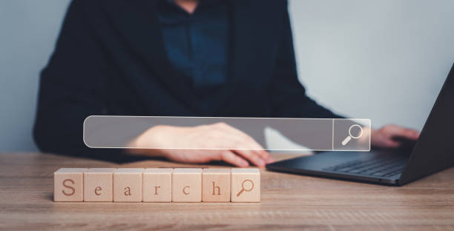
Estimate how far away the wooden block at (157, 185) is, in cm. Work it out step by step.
Edge pixels: (157, 168), (157, 202)
Real span ~ 4.1 cm
Span in the image = 202 - 168 = 34 px
Focal length ~ 340 px
Distance = focal length * real span / span in the image = 340 * 4.1 / 34 = 41.0 cm
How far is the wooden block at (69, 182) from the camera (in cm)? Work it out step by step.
Edge pixels: (69, 167), (69, 201)
Real span ~ 4.0 cm
Span in the image = 201 - 167 = 34 px
Distance = focal length * real span / span in the image = 340 * 4.0 / 34 = 40.0 cm
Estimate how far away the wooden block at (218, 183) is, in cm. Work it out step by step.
Edge pixels: (216, 168), (216, 202)
Real span ~ 4.0 cm
Span in the image = 202 - 168 = 34 px
Distance = focal length * real span / span in the image = 340 * 4.0 / 34 = 40.0 cm
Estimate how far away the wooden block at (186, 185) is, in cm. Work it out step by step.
Edge pixels: (186, 168), (186, 202)
Real span ~ 4.0 cm
Span in the image = 202 - 168 = 34 px
Distance = focal length * real span / span in the image = 340 * 4.0 / 34 = 40.0 cm
